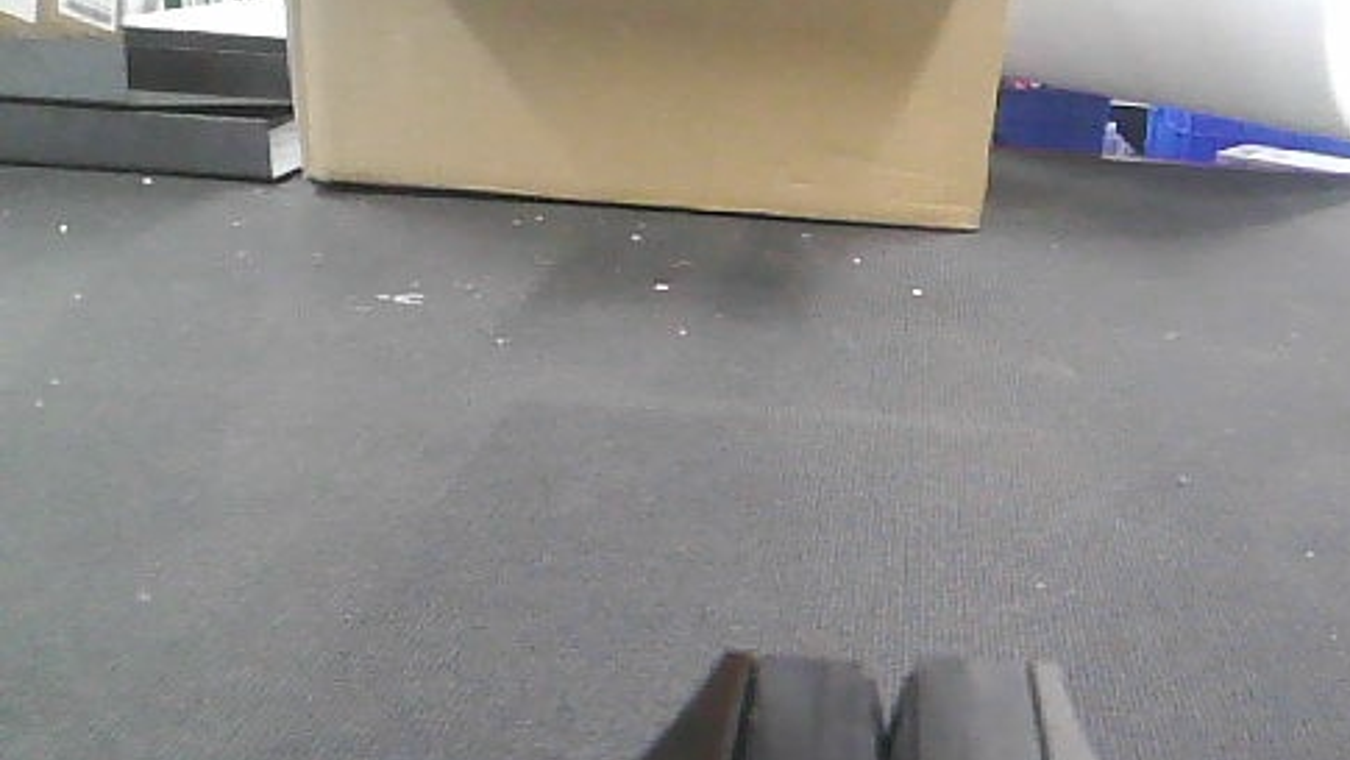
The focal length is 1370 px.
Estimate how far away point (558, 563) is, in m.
0.448
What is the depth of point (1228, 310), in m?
0.813
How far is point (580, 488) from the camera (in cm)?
50.5
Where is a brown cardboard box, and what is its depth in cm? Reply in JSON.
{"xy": [658, 29], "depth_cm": 88.0}
